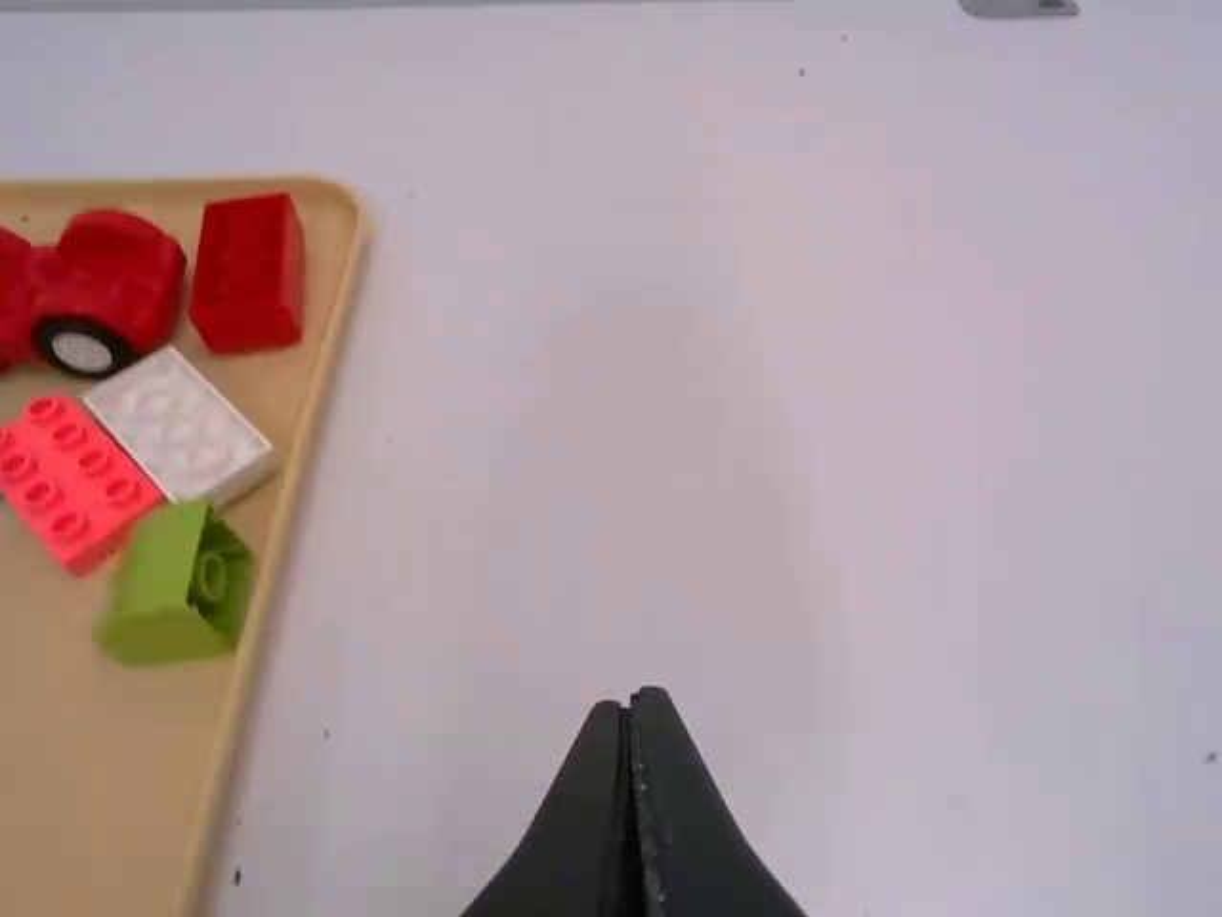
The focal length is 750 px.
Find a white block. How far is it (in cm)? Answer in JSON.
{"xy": [184, 425], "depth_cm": 23.0}
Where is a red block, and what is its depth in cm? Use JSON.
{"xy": [251, 274], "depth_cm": 24.7}
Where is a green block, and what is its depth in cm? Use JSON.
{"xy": [184, 585], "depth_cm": 18.4}
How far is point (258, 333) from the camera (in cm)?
25.7
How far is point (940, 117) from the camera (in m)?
0.364
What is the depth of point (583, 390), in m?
0.262
